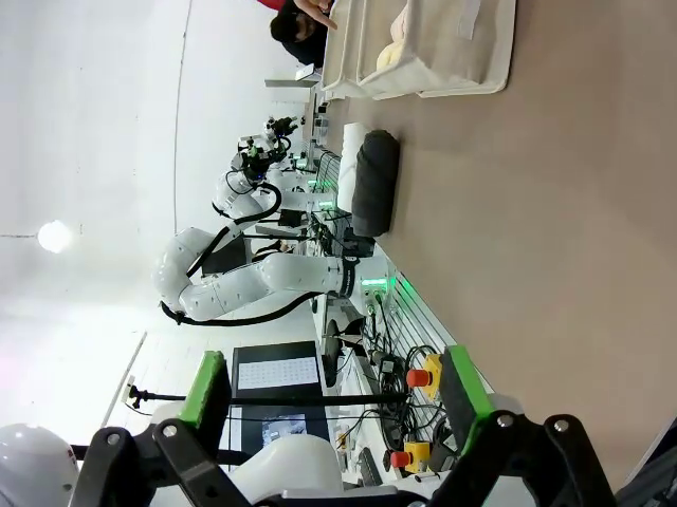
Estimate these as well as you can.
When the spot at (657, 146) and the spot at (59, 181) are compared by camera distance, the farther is the spot at (59, 181).
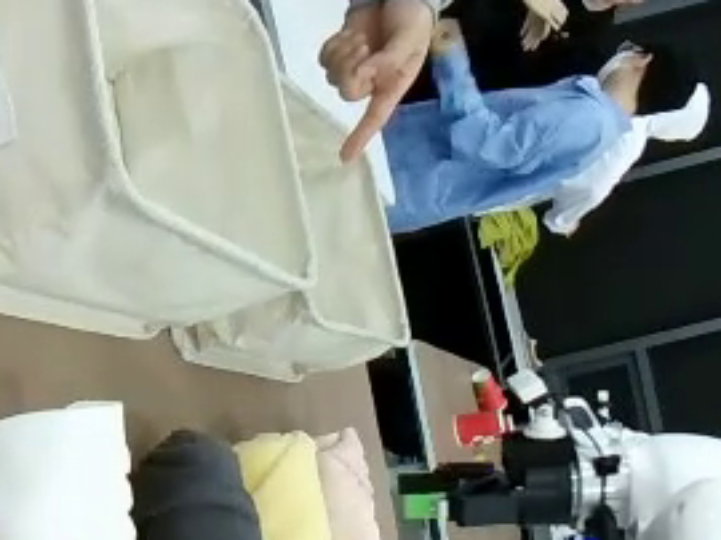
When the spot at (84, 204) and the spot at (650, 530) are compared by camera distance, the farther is the spot at (650, 530).
